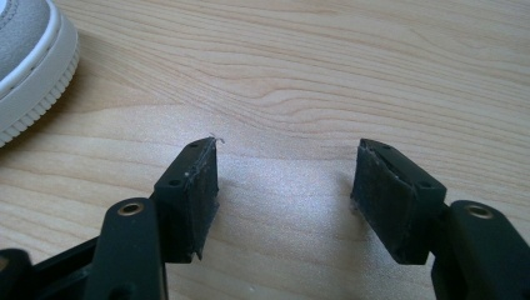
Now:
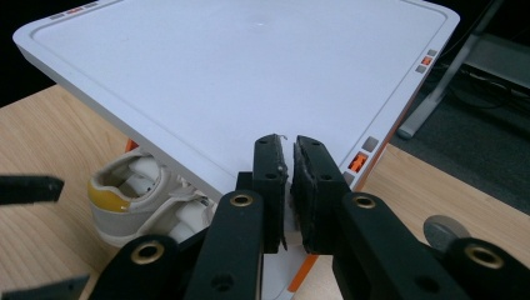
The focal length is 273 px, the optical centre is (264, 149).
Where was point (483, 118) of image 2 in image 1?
out of view
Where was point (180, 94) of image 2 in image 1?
out of view
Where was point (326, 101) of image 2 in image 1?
out of view
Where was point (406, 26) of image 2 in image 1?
out of view
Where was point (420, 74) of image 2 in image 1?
out of view
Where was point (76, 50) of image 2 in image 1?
out of view
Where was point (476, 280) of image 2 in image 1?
on the gripper
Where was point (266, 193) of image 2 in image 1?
on the gripper
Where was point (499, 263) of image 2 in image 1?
on the gripper
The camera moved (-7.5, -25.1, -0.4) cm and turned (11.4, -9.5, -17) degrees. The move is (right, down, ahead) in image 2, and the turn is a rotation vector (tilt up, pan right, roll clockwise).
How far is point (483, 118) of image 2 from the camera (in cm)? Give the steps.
In image 1: out of view, so can't triangulate
Depth by eye ~ 136.5 cm
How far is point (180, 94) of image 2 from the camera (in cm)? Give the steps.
In image 1: out of view, so can't triangulate
Depth by eye ~ 15.0 cm
